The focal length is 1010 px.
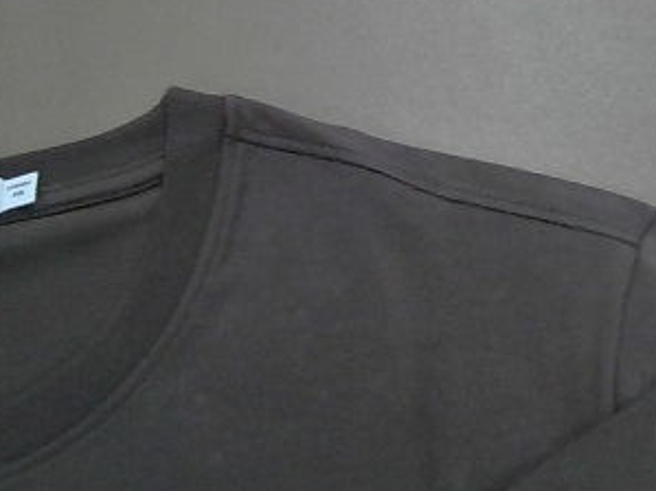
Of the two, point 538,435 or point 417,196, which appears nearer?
point 538,435

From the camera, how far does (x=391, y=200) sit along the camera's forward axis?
307mm

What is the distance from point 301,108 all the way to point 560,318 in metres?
0.103

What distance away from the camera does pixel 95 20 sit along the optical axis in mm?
337

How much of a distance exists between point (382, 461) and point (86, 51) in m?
0.163

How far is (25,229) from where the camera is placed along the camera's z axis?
0.314 metres

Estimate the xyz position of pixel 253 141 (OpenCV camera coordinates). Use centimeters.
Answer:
(-2.3, -3.3, 31.7)

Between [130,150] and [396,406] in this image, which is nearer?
[396,406]

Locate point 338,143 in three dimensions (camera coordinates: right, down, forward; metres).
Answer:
(0.003, -0.032, 0.315)

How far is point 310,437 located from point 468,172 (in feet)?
0.301

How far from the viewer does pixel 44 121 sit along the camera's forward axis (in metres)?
0.326

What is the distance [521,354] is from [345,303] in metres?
0.052

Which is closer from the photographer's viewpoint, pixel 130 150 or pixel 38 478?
pixel 38 478

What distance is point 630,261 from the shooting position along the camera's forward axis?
295 millimetres

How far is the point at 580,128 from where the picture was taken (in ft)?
1.024

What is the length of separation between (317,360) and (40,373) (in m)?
0.080

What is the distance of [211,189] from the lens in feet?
1.026

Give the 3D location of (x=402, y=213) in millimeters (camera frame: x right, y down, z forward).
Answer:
(22, -10, 306)

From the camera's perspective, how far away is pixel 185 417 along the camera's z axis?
292mm

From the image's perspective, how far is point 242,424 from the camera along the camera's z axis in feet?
0.951

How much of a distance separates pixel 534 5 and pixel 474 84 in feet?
0.117
